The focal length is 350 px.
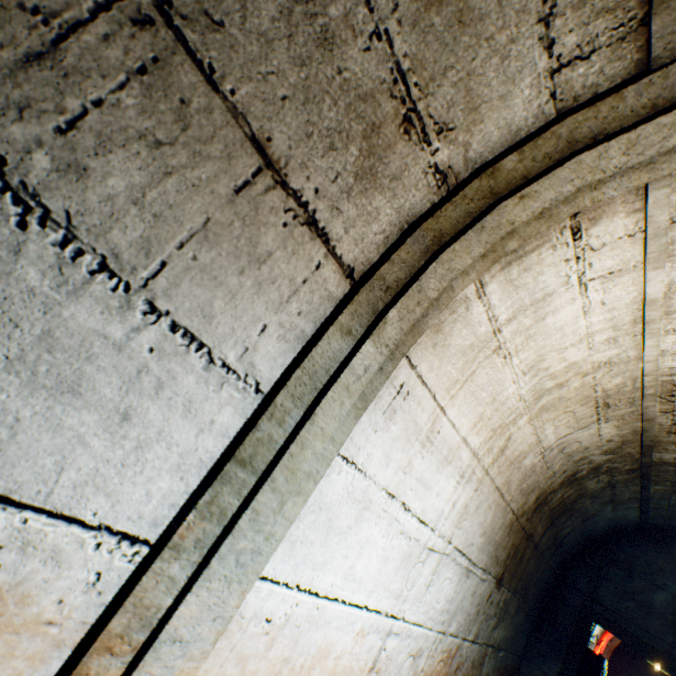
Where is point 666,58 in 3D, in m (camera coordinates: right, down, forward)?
(0.69, -0.59, 0.73)

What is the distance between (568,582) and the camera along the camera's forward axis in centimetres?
295

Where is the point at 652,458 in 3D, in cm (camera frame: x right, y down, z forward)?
(183, 70, 204)

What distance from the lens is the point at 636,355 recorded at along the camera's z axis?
1420 mm

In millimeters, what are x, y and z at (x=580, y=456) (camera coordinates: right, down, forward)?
(1385, 676, 1996)

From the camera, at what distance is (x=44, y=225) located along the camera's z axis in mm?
475

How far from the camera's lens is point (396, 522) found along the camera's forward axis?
3.91 ft

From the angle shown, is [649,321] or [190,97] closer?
[190,97]

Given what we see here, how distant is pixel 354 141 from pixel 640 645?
384 cm

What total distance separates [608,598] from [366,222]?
3679mm

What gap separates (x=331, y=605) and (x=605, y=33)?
1562 mm

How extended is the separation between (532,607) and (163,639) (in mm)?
3131

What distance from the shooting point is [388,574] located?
4.00 ft

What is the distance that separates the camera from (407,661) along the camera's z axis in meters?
1.44

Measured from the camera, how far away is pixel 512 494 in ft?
6.02

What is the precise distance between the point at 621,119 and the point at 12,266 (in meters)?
1.20

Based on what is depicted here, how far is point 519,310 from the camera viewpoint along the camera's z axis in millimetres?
1203

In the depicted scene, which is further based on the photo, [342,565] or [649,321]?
[649,321]

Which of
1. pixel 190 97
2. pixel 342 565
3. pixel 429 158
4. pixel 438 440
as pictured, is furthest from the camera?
pixel 438 440

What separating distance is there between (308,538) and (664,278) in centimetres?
137

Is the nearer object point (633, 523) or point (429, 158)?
point (429, 158)

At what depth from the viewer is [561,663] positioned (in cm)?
269

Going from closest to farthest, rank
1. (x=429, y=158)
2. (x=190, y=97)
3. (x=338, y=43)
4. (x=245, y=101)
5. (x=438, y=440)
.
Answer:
(x=190, y=97)
(x=245, y=101)
(x=338, y=43)
(x=429, y=158)
(x=438, y=440)
